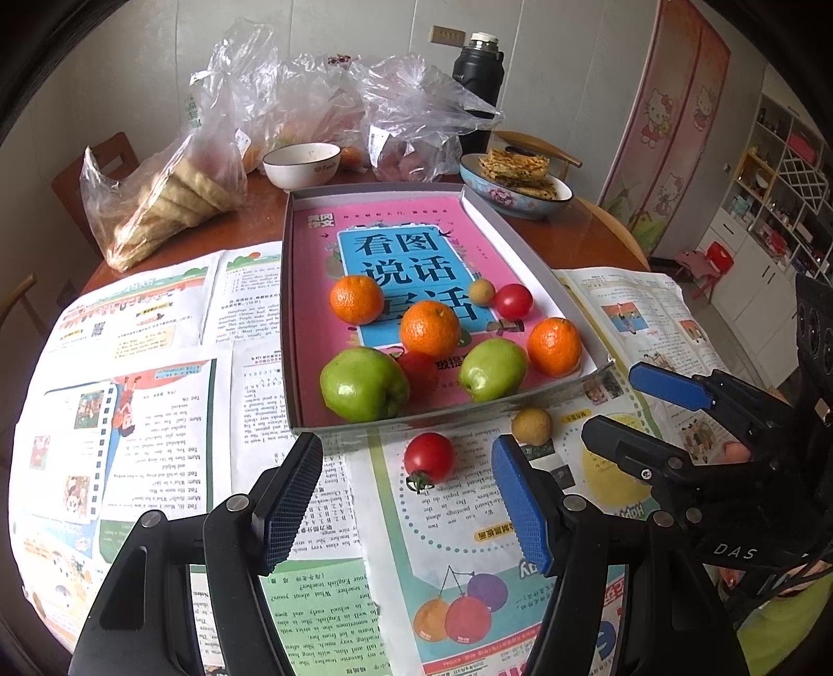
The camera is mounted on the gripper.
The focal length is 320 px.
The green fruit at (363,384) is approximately 45 mm in width.
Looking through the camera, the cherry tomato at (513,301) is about 246 mm away.
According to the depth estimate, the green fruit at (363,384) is 160 mm from the camera.
